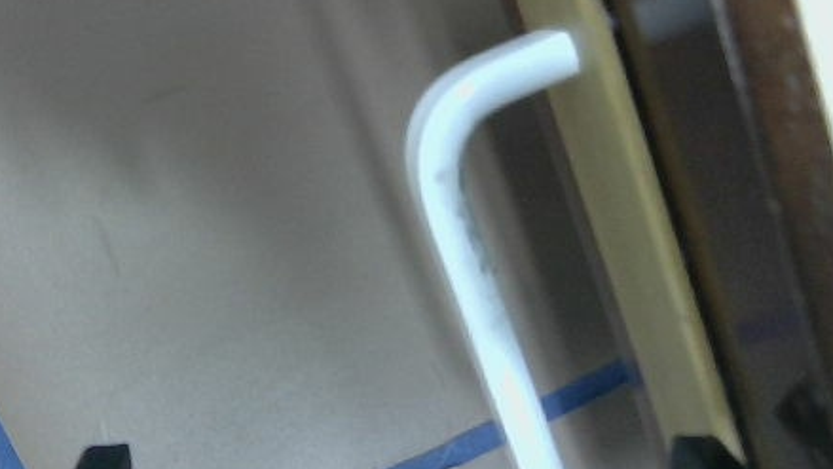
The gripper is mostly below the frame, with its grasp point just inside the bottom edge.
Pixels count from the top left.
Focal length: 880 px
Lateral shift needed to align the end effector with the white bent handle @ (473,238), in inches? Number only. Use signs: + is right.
0.4
